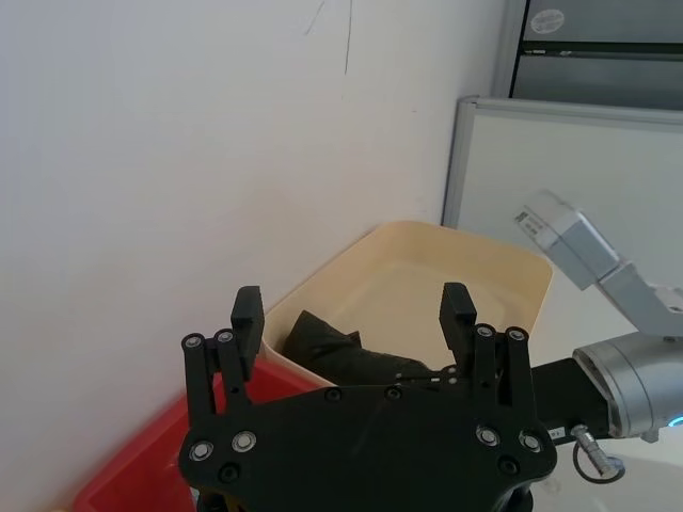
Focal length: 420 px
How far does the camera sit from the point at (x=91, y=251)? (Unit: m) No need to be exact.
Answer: I'd estimate 0.27 metres.
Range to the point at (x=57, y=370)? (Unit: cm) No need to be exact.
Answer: About 27 centimetres.
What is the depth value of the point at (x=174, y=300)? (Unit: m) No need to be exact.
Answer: 0.34 metres, roughly.
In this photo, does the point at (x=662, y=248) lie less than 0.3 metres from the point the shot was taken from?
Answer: no
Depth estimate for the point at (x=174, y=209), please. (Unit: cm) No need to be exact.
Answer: Around 32 centimetres.
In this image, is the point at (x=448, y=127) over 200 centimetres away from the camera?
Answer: no
